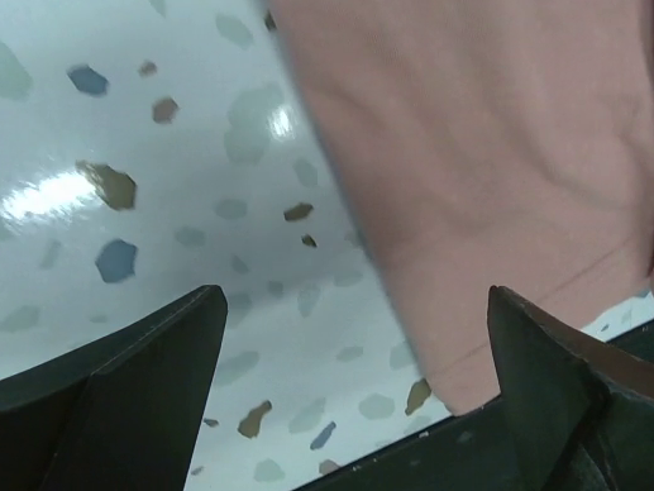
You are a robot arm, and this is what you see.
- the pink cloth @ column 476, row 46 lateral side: Right.
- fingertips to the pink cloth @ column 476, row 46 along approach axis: 7.7 centimetres.
